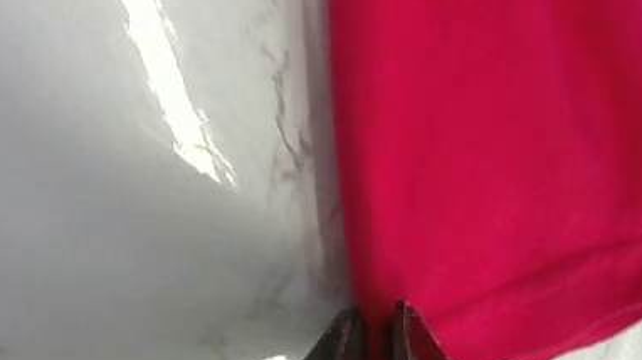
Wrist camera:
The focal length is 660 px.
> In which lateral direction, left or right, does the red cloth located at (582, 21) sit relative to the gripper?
right
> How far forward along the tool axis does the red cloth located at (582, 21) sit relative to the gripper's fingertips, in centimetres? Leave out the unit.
5.8
